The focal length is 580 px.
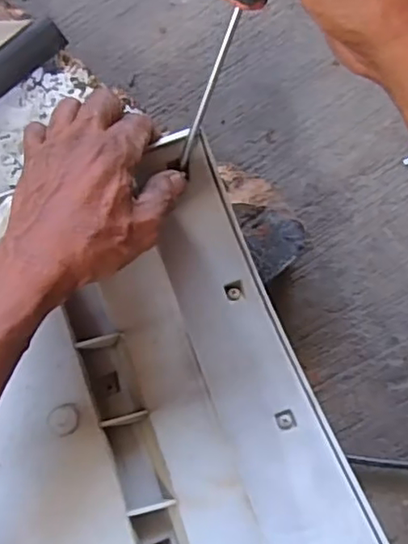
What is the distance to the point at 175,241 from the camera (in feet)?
1.430

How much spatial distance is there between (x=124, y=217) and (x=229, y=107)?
21.7 centimetres

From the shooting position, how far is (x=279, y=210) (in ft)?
1.524

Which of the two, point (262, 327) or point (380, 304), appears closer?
point (262, 327)

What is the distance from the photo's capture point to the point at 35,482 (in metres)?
0.397

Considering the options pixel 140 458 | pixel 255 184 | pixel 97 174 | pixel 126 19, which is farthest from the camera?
pixel 126 19

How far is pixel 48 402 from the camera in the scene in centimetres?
41.0

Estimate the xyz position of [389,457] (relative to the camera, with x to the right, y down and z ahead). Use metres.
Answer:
(0.156, 0.157, 0.497)

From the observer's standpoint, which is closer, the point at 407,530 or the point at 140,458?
the point at 140,458

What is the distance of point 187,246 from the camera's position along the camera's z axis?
43.8 centimetres

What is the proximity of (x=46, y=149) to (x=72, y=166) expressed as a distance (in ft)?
0.109

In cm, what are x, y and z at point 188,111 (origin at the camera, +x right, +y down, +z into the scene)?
(-1.4, -14.4, 52.6)

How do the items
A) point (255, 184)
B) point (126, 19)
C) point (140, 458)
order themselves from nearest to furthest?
point (140, 458)
point (255, 184)
point (126, 19)

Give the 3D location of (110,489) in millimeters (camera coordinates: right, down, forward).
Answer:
(-62, 144, 387)

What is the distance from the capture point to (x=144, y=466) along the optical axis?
0.410 metres

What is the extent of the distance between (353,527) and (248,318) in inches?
6.20

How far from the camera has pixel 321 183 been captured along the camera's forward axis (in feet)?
1.676

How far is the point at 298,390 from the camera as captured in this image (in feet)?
1.404

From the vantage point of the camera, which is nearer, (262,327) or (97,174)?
(97,174)

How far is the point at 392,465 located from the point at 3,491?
0.312 meters

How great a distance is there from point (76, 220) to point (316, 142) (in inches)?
10.04

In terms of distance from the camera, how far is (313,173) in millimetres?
511

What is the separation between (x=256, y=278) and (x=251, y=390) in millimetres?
83
